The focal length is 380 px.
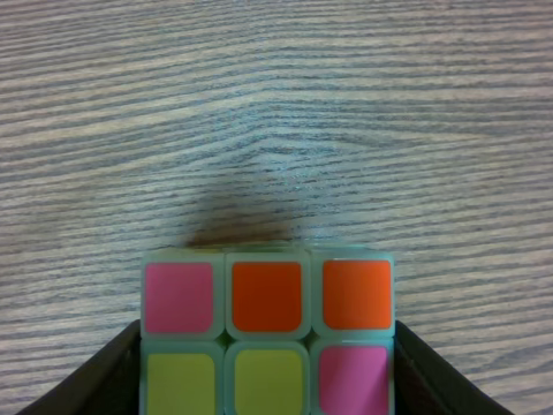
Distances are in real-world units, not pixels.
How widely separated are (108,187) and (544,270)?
6.48 inches

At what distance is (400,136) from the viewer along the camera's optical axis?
5.55 inches

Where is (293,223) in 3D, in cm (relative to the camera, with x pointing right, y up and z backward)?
(0.6, -0.6, -13.7)

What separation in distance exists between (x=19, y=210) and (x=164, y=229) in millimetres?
54

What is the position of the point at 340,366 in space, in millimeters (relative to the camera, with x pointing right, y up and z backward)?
(13, -34, -79)

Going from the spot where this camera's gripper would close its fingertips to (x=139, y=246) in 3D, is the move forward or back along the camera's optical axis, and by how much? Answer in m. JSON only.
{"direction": "forward", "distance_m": 0.039}

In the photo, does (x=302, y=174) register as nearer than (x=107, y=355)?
No

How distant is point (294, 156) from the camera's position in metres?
0.139

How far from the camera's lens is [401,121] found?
0.141m

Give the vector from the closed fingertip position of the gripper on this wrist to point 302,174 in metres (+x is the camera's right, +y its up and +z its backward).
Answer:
(0.013, 0.047, -0.044)

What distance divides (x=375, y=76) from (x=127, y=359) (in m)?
0.124

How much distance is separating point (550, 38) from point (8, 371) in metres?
0.237

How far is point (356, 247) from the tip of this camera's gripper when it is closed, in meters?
0.058

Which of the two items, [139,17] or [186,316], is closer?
[186,316]

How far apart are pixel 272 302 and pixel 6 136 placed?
0.400 feet

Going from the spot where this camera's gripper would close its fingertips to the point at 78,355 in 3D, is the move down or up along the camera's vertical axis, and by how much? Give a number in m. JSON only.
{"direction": "down", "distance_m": 0.019}

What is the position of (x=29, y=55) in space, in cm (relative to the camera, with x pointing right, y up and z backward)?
(-9.3, 5.7, -13.7)

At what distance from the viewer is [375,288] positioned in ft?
0.266

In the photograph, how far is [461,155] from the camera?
5.58 inches

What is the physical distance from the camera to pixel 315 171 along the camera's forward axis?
0.455ft

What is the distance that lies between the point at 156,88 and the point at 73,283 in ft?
0.254

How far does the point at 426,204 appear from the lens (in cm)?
14.0

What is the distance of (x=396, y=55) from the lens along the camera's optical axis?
0.142m

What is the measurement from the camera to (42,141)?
0.134m

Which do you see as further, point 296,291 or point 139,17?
point 139,17
